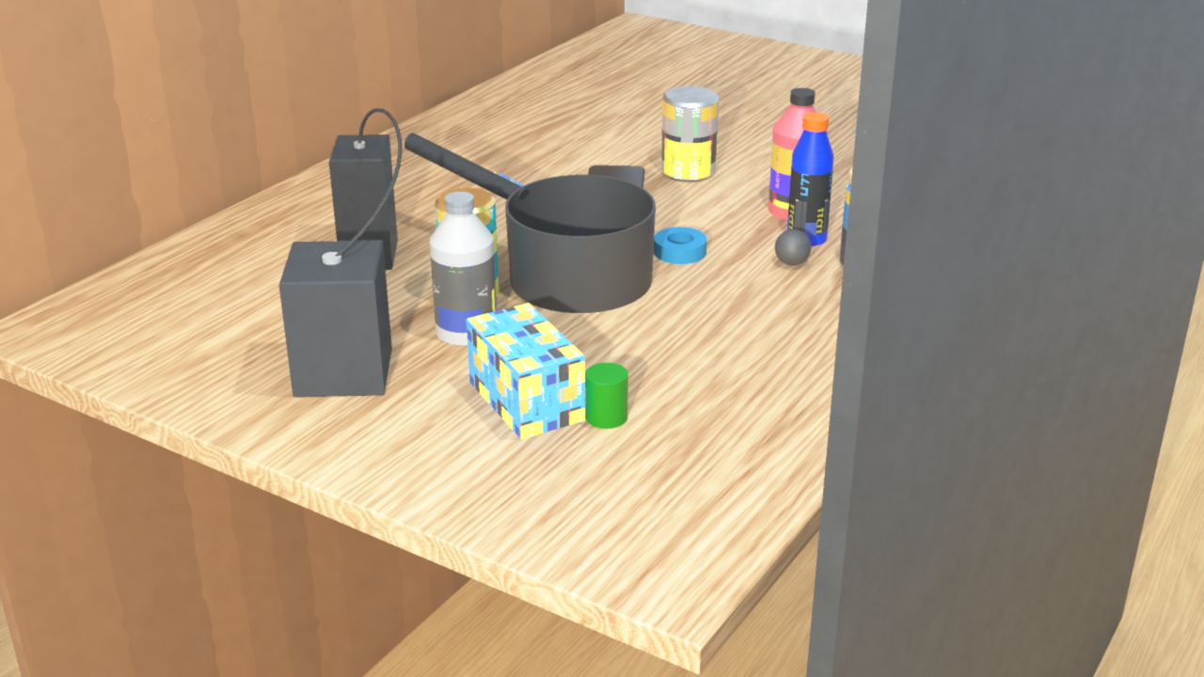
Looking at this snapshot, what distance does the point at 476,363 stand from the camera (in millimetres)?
1461

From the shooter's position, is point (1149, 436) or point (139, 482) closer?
point (139, 482)

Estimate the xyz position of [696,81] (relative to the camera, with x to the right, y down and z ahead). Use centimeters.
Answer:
(14.7, -40.1, 227.2)

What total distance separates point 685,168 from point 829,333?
427 millimetres

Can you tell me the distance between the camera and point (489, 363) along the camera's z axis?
4.684 ft

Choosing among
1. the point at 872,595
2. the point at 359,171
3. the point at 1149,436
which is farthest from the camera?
the point at 1149,436

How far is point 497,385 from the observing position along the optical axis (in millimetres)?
1424

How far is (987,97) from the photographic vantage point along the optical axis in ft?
3.321

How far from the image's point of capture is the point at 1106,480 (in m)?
1.977

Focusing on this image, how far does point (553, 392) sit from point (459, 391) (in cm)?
12.9

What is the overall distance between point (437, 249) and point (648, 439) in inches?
12.11

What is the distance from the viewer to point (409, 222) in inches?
71.95

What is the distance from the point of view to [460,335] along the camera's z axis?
5.099 feet

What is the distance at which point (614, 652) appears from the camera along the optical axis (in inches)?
98.57

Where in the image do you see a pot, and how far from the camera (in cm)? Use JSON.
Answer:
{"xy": [567, 212], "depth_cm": 173.7}

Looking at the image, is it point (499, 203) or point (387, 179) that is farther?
point (499, 203)

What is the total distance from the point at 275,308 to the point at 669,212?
1.703 ft

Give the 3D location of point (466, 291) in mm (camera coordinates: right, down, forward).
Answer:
(-143, -50, 1528)

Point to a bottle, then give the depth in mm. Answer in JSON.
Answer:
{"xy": [461, 269], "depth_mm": 1515}
